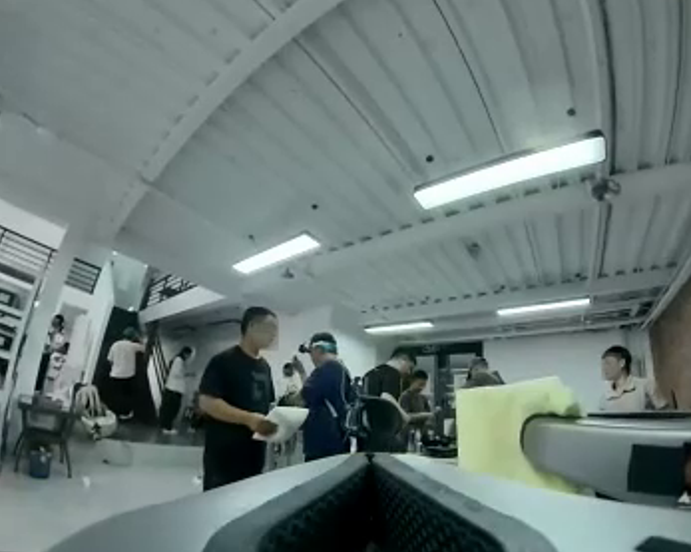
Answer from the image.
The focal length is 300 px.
[request] Point to the ribbed white ceiling, then give the depth in centimeters.
[reply] (230, 44), 157 centimeters
